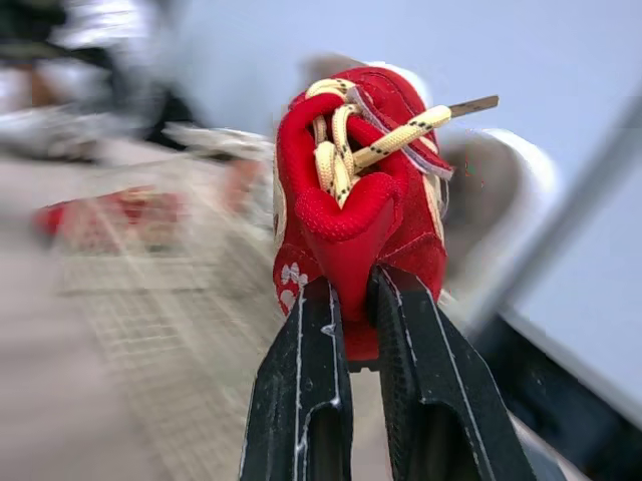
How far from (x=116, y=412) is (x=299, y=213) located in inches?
10.61

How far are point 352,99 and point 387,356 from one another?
0.076 meters

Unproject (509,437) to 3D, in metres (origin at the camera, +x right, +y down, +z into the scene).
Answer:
(0.027, 0.028, 0.056)

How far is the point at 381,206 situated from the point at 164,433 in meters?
0.270

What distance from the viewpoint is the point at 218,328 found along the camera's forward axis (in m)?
0.389

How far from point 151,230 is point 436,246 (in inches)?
13.52

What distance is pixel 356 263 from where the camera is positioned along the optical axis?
0.274 ft

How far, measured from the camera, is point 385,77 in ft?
0.450

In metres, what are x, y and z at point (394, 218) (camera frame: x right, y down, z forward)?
(0.018, -0.006, 0.097)

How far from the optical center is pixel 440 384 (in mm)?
61

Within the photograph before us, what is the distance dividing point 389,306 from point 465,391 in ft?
0.070

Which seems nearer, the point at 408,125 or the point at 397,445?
the point at 397,445

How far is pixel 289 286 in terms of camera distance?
0.117 metres

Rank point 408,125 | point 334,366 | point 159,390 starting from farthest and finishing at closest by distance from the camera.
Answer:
point 159,390
point 408,125
point 334,366

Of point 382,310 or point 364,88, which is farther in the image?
point 364,88

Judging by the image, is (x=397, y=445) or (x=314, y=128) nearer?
(x=397, y=445)

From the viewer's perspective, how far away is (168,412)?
11.41 inches

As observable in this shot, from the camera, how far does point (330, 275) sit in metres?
0.085

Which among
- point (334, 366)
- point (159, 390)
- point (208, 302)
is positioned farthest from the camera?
point (208, 302)

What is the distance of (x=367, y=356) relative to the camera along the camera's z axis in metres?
0.109

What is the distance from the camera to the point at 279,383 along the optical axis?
0.210ft

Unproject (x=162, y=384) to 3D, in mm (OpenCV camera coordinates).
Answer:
(-124, 110, 306)

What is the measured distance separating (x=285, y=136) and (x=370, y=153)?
0.91 inches
